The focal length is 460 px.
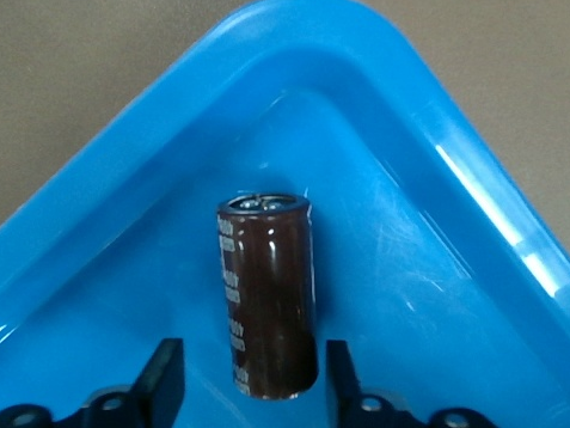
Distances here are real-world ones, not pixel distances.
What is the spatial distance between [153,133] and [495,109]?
11.0 centimetres

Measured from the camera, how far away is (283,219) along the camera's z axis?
0.435 feet

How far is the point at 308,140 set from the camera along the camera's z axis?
153mm

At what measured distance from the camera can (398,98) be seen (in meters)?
0.122

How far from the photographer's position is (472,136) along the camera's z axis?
0.407ft

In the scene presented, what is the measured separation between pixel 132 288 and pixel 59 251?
3.3 cm

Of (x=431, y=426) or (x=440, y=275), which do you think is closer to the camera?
(x=431, y=426)

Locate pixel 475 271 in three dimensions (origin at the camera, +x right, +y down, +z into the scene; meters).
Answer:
(0.066, 0.020, 0.162)

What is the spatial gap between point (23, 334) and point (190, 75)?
12.0 centimetres

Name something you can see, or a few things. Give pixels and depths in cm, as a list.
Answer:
- blue tray [135,169]: 12.7 cm
- dark brown capacitor [268,293]: 13.6 cm

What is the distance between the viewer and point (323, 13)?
4.57 inches

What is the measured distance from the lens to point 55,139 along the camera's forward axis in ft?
0.518

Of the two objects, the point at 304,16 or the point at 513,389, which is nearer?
the point at 304,16

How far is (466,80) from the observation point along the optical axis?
15.1 cm

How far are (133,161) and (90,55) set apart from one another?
0.051 m

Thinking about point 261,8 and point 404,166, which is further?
point 404,166

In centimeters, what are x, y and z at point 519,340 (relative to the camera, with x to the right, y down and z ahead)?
(8.6, 4.6, 17.1)

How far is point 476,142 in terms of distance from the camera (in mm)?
124
